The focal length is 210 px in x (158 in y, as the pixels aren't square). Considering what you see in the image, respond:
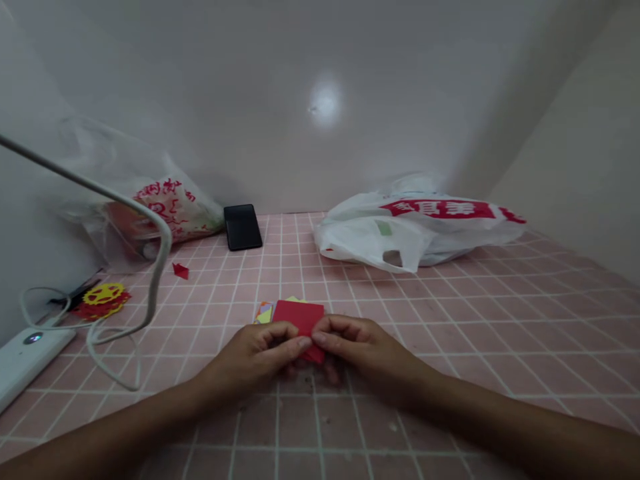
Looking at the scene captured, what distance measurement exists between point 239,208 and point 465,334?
51.4 cm

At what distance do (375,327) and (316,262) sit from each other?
206 mm

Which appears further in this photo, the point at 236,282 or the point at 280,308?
the point at 236,282

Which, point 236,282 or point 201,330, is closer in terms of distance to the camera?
point 201,330

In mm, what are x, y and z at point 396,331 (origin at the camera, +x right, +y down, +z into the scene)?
(100, 164, 303)

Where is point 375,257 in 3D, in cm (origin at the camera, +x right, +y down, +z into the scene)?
(7.7, 3.4, 32.6)

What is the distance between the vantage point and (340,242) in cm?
33.0

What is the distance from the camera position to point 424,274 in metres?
0.407

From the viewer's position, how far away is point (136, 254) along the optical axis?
1.134 feet

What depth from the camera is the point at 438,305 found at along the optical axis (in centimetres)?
34.6

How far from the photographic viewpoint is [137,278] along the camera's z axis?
354mm

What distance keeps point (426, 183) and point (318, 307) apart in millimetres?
479

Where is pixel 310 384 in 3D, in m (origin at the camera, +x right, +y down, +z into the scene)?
(-0.011, 0.216, 0.230)

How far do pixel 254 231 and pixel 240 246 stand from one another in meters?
0.056

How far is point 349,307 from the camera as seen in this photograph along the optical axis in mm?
330

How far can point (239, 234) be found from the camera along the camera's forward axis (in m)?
0.458

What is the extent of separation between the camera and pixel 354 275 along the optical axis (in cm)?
39.3

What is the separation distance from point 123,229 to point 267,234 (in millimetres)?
296

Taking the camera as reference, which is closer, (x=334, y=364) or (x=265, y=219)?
(x=334, y=364)

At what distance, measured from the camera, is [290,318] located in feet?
0.966

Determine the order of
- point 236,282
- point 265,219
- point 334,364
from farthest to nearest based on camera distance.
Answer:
1. point 265,219
2. point 236,282
3. point 334,364

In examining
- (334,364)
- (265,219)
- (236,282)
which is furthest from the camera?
(265,219)

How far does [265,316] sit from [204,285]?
0.147 metres
